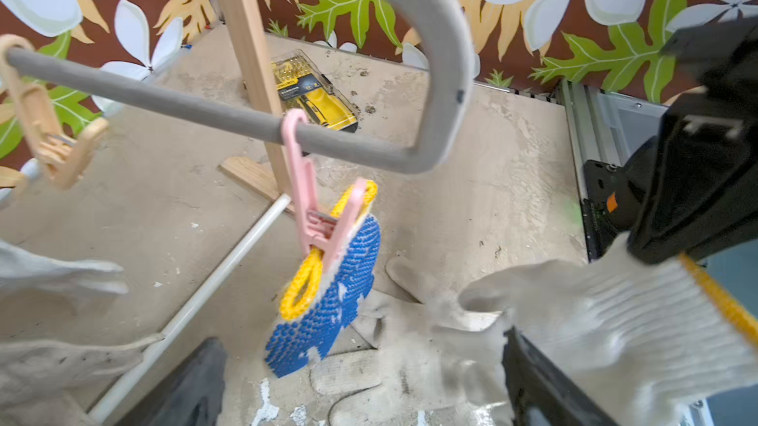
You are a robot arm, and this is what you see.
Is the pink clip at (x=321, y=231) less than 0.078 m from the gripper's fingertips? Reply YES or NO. YES
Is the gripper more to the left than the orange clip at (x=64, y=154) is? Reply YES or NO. NO
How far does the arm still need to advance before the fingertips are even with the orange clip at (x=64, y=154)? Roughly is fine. roughly 3 in
